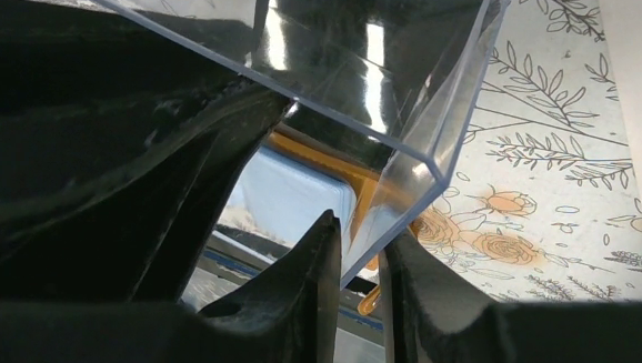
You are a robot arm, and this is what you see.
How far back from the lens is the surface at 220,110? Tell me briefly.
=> Around 105 millimetres.
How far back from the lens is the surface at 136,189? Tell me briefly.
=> Around 102 millimetres.
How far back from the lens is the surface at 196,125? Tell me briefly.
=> Around 96 millimetres.
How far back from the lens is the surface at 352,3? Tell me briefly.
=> Around 129 millimetres.
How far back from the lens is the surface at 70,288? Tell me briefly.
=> Around 102 millimetres.
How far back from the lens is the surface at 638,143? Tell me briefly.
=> Around 128 millimetres.
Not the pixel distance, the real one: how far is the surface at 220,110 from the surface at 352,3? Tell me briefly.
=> About 51 millimetres.
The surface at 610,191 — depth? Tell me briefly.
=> Somewhere near 151 millimetres.
